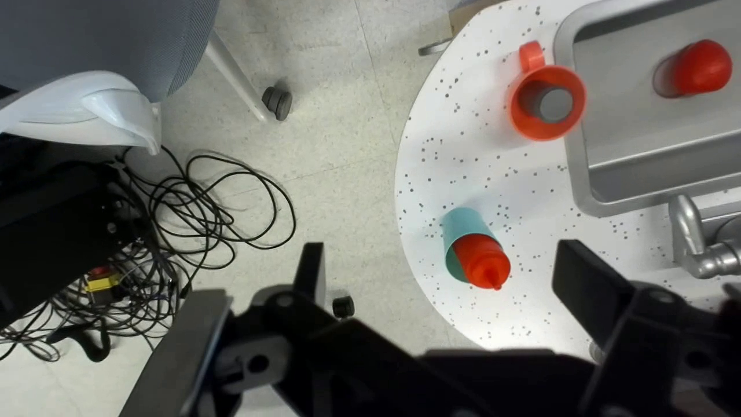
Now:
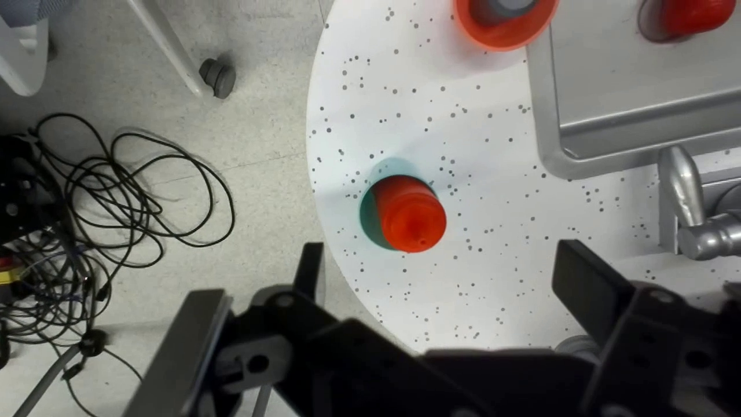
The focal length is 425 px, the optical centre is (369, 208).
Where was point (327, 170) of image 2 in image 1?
[411, 218]
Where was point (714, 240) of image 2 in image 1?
[711, 264]
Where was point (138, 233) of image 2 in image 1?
[212, 239]
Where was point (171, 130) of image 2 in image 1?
[237, 150]
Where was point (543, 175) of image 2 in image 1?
[578, 214]
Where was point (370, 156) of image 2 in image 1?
[443, 207]
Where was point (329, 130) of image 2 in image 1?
[411, 190]
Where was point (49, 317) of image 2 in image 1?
[141, 313]
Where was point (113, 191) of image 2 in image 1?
[190, 205]
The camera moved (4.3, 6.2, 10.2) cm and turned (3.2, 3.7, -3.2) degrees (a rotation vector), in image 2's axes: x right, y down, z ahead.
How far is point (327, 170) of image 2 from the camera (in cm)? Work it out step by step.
In image 1: (411, 218)
Lens distortion: small
Corrected for the turn = (411, 218) rotated by (-3.2, -3.7, 3.2) degrees = (382, 243)
Disparity in y = 243 − 170 = 73 px
Pixels from centre = 243 − 208 = 35 px
Depth = (focal length × move down − pixels from centre × move ahead) / disparity = (425 × 6.2 − 35 × 10.2) / 73 = (2635 − 357) / 73 = 2278 / 73 = 31.2 cm
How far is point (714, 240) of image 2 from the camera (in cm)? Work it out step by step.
In image 1: (711, 264)
Lens distortion: small
Corrected for the turn = (711, 264) rotated by (-3.2, -3.7, 3.2) degrees = (667, 303)
Disparity in y = 303 − 240 = 63 px
Pixels from centre = 303 − 208 = 95 px
Depth = (focal length × move down − pixels from centre × move ahead) / disparity = (425 × 6.2 − 95 × 10.2) / 63 = (2635 − 969) / 63 = 1666 / 63 = 26.4 cm
